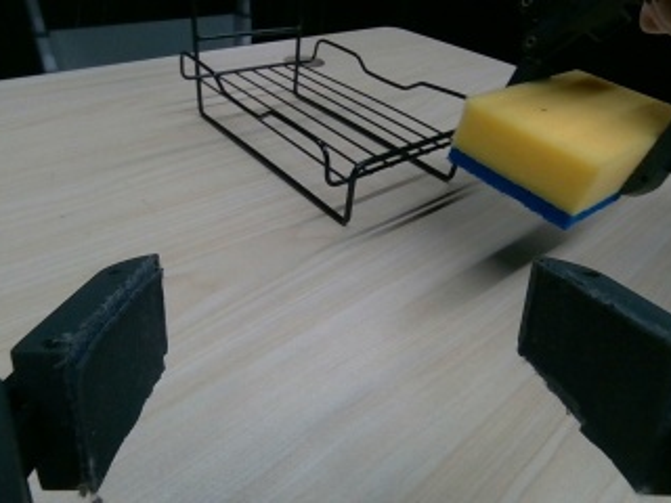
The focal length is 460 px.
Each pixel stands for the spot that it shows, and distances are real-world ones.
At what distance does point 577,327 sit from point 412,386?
13.2cm

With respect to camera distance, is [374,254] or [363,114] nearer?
[374,254]

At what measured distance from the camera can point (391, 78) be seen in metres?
0.520

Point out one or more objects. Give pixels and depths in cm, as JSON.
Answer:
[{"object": "sponge", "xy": [560, 141], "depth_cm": 19.5}]

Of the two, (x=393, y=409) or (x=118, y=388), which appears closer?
(x=118, y=388)

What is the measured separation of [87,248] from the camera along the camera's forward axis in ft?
0.829

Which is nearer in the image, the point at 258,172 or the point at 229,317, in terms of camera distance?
the point at 229,317

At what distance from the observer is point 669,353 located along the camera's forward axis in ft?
0.225

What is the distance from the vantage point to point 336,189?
12.97 inches

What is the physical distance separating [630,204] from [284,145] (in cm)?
27.1

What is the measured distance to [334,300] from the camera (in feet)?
0.802

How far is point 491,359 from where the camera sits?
226 millimetres

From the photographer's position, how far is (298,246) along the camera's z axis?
10.86 inches

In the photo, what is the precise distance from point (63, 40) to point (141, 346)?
1.518 m

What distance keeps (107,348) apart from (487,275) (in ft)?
0.792

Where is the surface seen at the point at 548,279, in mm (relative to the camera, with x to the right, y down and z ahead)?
(42, 6, 92)

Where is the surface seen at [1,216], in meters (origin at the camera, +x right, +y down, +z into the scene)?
(-0.206, -0.021, 0.265)

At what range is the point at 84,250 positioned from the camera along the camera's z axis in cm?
25.0
